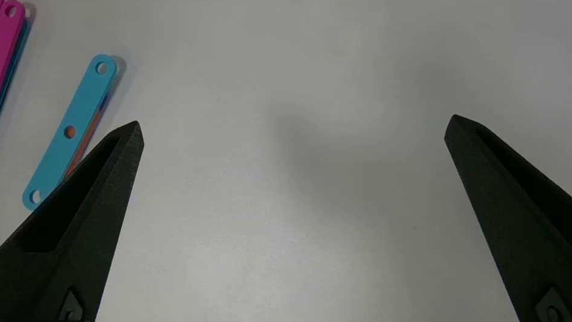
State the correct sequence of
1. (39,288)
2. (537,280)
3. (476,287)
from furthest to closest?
(476,287) → (537,280) → (39,288)

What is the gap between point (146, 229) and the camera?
26.5 cm

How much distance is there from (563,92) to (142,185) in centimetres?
27.5

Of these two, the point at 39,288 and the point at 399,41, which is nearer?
the point at 39,288

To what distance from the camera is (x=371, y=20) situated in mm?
263

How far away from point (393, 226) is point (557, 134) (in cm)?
11.3

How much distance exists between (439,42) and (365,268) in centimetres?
15.1

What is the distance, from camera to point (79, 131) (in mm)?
265

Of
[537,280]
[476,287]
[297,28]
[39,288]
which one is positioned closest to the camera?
[39,288]

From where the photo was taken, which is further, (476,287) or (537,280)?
(476,287)

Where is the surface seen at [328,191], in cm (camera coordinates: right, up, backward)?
(2.7, -1.9, -25.5)

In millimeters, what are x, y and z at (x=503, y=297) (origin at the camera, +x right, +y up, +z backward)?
(127, -79, -239)

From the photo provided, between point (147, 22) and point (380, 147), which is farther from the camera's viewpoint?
point (147, 22)

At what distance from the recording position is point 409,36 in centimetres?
26.0

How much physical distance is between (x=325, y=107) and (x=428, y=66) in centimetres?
7.1

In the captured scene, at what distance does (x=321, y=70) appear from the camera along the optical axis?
0.26 metres

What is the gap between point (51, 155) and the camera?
26.4 centimetres

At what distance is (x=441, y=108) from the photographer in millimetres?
254

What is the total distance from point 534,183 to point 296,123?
0.585ft

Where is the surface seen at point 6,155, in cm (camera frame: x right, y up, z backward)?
(-20.8, 0.4, -28.1)

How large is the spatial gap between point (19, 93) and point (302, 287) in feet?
0.82

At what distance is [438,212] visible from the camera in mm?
248

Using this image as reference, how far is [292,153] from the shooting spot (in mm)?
260
